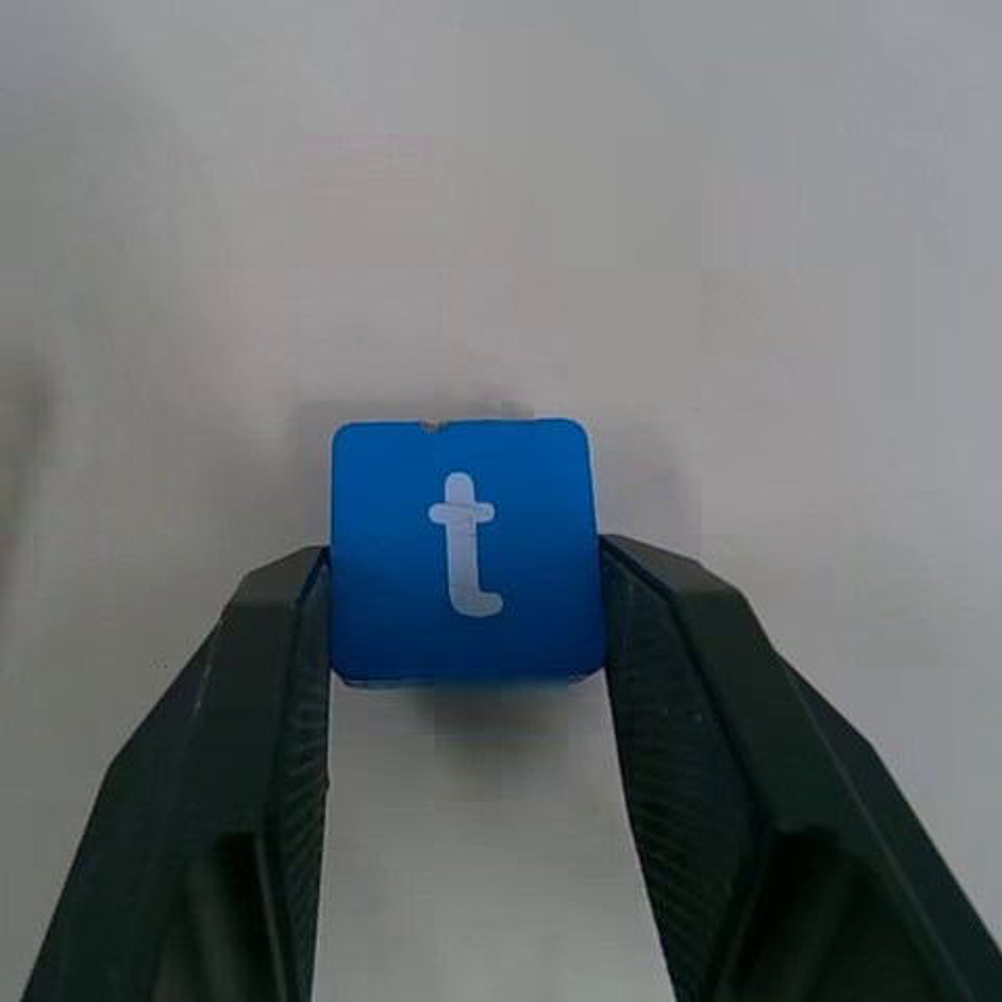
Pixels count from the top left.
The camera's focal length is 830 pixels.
Edge to edge, the blue block at (x=464, y=545) spans 31 mm.
Looking through the camera, the blue block at (x=464, y=545) is about 98 mm away.
